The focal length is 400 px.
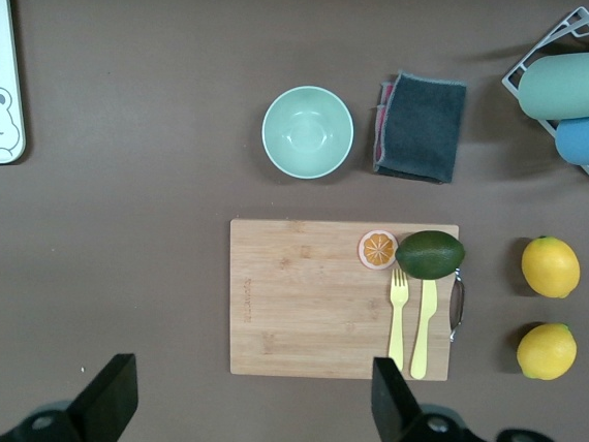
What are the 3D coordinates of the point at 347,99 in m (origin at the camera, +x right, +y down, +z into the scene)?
(0.076, -0.174, 0.574)

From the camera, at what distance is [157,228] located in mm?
599

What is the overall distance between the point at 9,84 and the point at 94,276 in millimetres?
309

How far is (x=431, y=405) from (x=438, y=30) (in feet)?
1.823

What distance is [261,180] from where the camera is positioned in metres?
0.588

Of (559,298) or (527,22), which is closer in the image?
(527,22)

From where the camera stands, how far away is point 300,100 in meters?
0.542

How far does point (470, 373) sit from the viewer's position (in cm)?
61.7

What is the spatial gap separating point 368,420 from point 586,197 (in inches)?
18.34

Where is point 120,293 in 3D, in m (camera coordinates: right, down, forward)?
(-0.270, 0.113, 0.611)

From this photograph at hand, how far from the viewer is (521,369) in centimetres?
58.5

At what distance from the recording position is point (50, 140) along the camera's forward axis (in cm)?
58.6

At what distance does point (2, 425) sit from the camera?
0.638 meters

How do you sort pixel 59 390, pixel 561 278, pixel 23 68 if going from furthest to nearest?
pixel 59 390
pixel 23 68
pixel 561 278

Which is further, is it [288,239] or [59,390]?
[59,390]

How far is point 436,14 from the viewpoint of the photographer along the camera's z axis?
55.9cm

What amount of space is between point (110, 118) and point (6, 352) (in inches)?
16.22

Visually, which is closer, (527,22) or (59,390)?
(527,22)

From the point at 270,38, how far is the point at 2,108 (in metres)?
0.409

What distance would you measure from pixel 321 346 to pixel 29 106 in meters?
0.566

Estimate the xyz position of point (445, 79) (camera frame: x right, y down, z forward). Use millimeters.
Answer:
(214, -202, 569)

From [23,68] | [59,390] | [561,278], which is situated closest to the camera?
[561,278]

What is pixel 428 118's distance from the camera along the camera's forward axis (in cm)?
55.9
